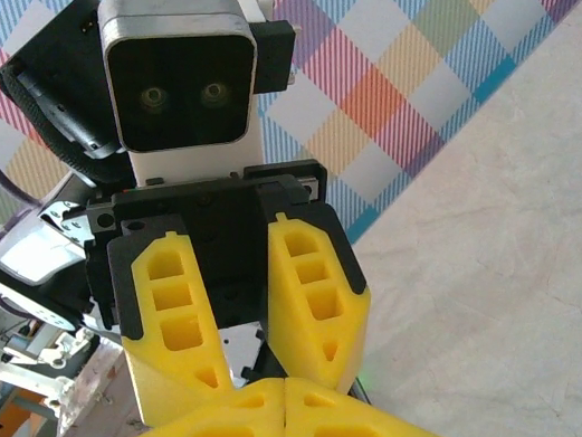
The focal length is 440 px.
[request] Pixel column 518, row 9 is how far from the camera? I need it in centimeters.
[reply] 75.4 cm
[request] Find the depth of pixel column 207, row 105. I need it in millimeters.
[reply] 144 mm
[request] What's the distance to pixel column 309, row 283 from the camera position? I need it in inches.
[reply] 5.6 in
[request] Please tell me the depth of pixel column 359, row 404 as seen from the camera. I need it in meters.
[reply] 0.077 m
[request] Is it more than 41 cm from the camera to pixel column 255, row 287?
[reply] no
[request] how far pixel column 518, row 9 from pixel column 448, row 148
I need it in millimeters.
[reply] 270 mm
